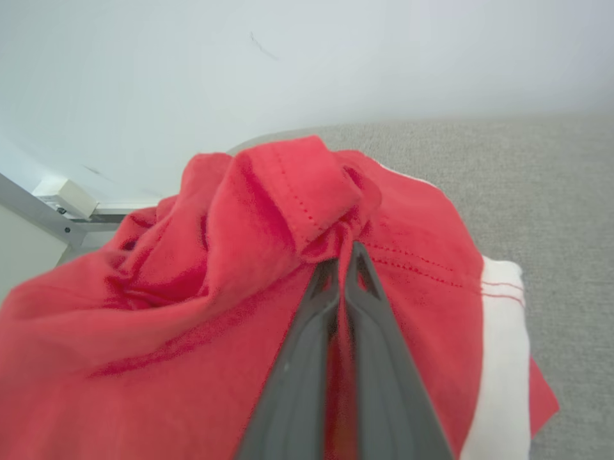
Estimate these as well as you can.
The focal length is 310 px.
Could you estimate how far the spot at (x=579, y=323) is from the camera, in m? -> 0.134 metres
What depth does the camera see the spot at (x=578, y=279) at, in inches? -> 5.8 inches
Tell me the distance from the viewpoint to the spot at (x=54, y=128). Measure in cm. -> 55.4 centimetres
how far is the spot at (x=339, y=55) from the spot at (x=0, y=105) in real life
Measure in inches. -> 22.4 inches
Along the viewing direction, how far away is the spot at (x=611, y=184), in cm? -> 18.1 centimetres
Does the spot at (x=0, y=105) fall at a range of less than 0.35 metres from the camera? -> no
